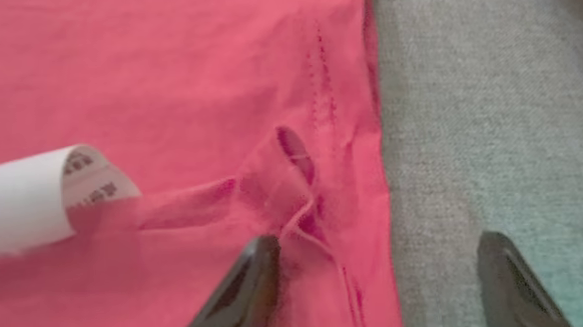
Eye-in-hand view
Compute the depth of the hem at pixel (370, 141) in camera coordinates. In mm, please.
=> ~113mm.
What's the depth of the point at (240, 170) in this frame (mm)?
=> ~114mm.
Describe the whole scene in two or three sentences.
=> A pinkish-red piece of fabric with stitched edges lies on a grey woven surface, with part of it folded and bunched up. A curled white label with dark printing sticks out at the left. Two dark, blurry gripper tips show at the bottom edge.
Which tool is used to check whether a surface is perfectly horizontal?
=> A spirit level
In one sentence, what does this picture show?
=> It shows a close-up of a folded pinkish-red cloth with a white tag, lying on a grey textured surface in front of a gripper's dark tips.
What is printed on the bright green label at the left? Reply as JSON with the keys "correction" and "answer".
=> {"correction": "The label is white, not bright green.", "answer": "It has small dark printing that is too blurry to read."}
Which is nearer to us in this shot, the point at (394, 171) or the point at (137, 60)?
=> The point at (394, 171).
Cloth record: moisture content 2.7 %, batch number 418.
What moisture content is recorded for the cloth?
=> The cloth's recorded moisture content is 2.7 %.
